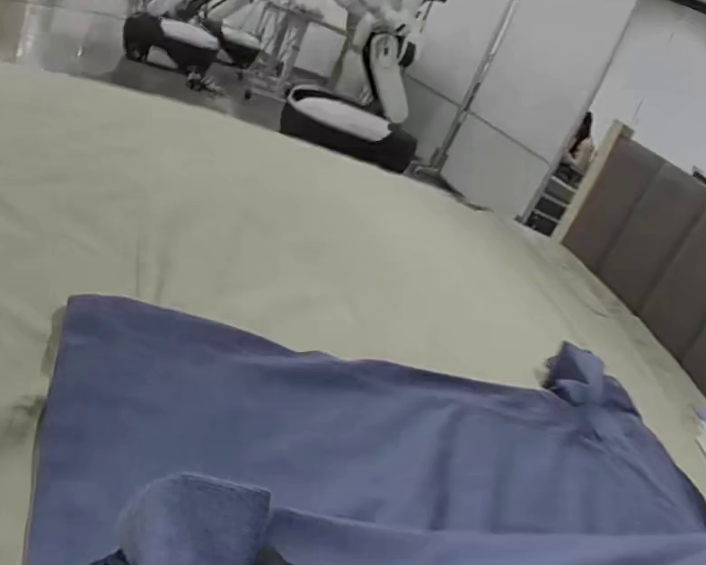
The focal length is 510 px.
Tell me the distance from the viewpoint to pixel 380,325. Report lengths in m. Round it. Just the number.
0.47
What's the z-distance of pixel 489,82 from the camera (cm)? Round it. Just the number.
334
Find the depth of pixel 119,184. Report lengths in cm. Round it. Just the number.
47
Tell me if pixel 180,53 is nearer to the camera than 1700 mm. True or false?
False
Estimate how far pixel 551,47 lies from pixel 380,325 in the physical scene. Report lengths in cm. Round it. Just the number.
308
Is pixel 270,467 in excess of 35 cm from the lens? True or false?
False
